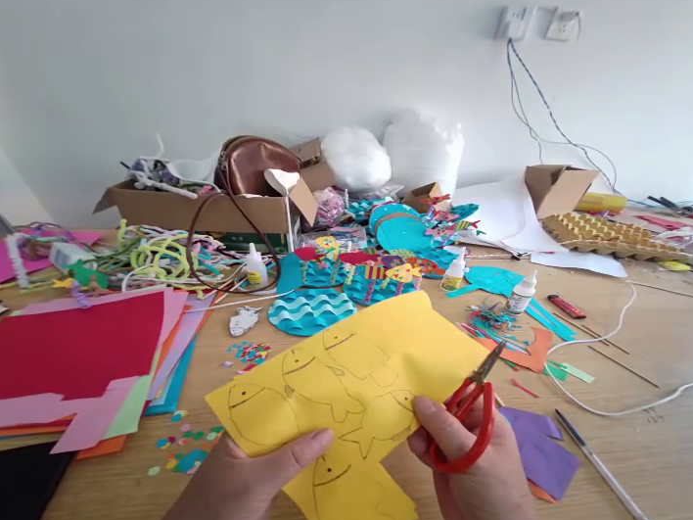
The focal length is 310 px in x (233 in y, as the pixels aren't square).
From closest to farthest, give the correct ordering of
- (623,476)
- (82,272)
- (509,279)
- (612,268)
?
1. (623,476)
2. (82,272)
3. (509,279)
4. (612,268)

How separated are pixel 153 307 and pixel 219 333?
0.124 m

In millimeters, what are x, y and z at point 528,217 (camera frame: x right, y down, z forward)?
(582, -180, 960)

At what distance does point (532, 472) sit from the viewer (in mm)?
259

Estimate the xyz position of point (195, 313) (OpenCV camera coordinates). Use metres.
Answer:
(-0.235, 0.113, 0.491)

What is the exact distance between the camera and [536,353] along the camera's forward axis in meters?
0.423

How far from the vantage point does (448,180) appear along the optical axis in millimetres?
1034

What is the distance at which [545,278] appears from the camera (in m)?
0.671

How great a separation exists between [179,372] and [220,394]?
0.225 meters

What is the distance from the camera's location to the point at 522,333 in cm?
47.0

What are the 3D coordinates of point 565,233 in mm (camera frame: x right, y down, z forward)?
(640, -104, 866)

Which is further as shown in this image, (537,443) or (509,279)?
(509,279)

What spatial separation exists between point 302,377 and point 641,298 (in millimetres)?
739

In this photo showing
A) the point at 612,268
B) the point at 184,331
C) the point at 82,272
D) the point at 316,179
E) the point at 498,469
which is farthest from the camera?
the point at 316,179

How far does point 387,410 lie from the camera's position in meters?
0.198

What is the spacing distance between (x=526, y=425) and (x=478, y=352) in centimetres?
17.8

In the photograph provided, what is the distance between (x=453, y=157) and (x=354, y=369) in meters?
0.997

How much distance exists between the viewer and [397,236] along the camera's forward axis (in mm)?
751

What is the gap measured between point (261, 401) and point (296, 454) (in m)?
0.046

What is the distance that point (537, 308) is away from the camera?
54.0cm

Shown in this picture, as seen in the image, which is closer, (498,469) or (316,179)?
(498,469)

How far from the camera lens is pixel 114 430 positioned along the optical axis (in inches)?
11.78
